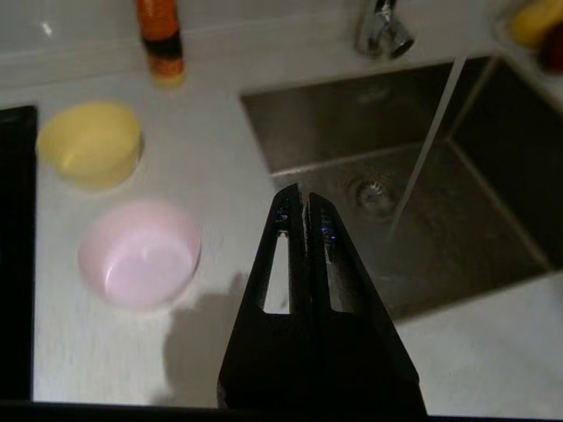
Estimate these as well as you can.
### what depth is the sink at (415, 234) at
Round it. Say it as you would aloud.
Seventy-three centimetres.

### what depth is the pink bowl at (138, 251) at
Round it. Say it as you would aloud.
Forty-one centimetres.

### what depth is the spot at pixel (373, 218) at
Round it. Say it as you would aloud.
Seventy-five centimetres.

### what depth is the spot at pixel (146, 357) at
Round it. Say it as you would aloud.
Thirty-six centimetres.

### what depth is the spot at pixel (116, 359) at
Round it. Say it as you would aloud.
Thirty-five centimetres.

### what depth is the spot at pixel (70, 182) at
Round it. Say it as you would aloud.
Forty-five centimetres.

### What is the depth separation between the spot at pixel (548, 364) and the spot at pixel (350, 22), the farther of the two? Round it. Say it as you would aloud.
Twenty-nine centimetres.

